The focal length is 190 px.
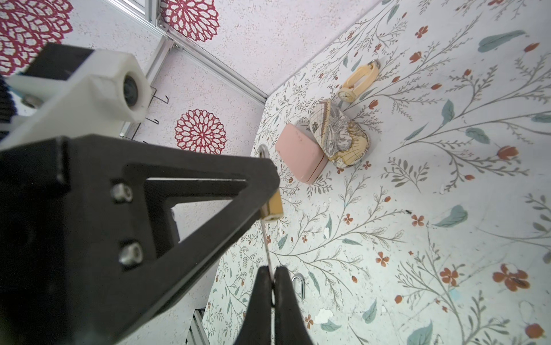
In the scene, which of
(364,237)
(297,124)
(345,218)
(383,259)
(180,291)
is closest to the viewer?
(180,291)

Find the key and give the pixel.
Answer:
(267, 241)

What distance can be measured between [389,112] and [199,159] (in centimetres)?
28.1

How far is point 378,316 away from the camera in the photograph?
0.199m

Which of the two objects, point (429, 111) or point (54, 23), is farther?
point (54, 23)

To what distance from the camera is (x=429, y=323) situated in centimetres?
16.7

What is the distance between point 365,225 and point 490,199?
11.4 centimetres

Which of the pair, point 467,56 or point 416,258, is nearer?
point 416,258

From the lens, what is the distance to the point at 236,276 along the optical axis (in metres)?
0.460

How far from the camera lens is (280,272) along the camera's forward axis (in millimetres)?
86

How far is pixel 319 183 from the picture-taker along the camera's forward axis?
0.340m

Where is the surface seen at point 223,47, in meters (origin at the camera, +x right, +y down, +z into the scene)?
(-0.168, -0.375, 0.641)

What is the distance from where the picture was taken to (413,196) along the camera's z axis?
21.2 cm

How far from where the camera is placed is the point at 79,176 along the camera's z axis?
2.53 inches

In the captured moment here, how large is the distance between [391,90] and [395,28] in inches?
4.79

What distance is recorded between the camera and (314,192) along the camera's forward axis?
344 millimetres

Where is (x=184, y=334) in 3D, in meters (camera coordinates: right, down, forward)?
(-0.269, 0.464, 0.575)

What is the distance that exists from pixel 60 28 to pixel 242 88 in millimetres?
501
